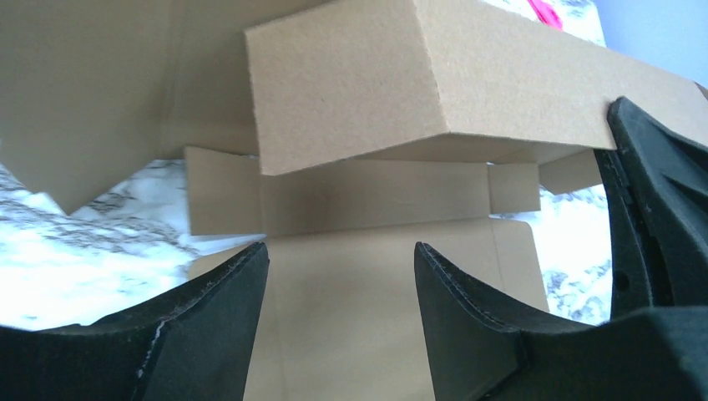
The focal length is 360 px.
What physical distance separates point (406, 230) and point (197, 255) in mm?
178

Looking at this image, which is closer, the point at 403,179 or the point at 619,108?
the point at 619,108

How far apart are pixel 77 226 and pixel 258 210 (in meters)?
0.106

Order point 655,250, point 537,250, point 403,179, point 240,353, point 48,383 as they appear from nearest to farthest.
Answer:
point 48,383, point 240,353, point 655,250, point 403,179, point 537,250

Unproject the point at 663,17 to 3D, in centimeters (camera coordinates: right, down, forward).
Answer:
(53.9, -33.0, 63.1)

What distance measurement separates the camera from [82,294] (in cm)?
20.0

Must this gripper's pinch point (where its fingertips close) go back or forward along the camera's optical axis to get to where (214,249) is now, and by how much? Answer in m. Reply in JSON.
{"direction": "forward", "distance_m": 0.093}

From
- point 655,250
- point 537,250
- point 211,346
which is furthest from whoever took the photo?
point 537,250

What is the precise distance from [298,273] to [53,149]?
0.166 metres

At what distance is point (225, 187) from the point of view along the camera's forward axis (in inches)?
9.90

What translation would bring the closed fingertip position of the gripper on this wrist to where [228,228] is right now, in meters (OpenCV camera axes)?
(-0.081, -0.002, 0.098)

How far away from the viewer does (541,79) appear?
14.3 centimetres

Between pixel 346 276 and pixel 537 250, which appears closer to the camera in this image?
pixel 346 276

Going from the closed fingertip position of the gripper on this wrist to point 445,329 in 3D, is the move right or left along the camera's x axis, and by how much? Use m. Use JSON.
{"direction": "right", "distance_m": 0.031}

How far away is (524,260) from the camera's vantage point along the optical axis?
41.8 centimetres

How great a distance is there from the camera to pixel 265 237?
26.1 cm

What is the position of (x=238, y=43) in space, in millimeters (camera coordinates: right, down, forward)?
(-44, -60, 134)

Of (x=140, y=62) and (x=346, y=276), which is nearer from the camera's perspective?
(x=140, y=62)

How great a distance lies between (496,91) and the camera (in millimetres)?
124

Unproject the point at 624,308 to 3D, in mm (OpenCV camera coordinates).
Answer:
(120, 47, 160)

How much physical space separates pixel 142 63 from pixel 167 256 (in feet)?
0.444

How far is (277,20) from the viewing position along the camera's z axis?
12.5 cm

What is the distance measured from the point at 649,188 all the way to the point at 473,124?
9.5 cm

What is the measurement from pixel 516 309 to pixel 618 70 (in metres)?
0.170

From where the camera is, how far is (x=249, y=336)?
0.122 m

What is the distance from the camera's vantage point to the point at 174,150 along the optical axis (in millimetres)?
226

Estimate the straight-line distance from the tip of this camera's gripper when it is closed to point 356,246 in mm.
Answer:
152
